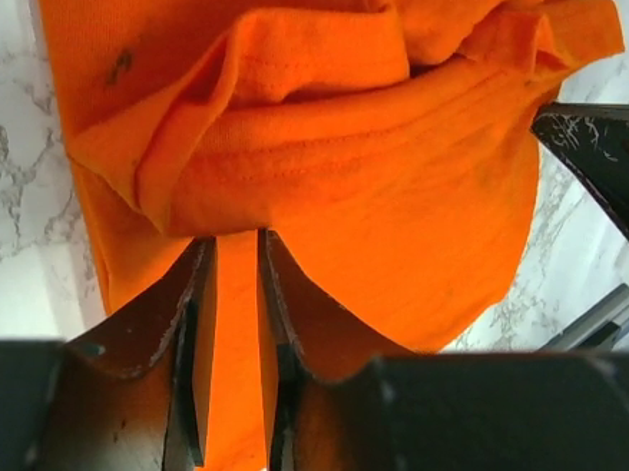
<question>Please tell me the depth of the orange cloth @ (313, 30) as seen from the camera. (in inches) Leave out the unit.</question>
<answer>5.8</answer>
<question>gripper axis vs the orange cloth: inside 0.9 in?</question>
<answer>No.</answer>
